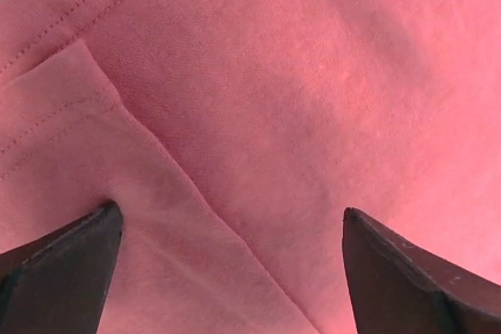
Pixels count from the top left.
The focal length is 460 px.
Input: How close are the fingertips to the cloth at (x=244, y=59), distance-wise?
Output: 5.1 cm
